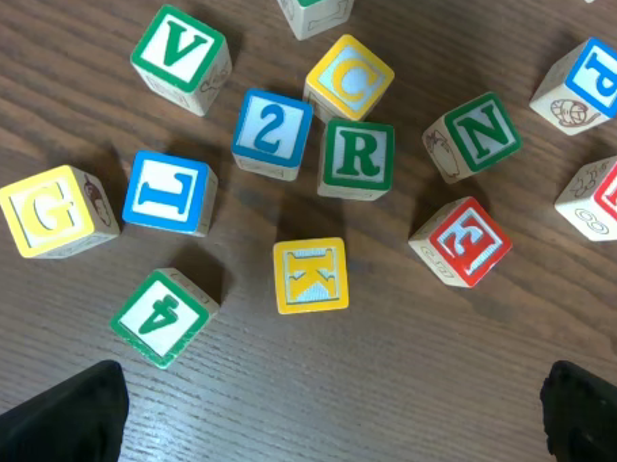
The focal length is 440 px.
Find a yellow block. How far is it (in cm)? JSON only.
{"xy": [308, 259], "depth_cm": 18.5}
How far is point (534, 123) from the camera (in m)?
0.234
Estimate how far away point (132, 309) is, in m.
0.176
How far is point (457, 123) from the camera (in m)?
0.197
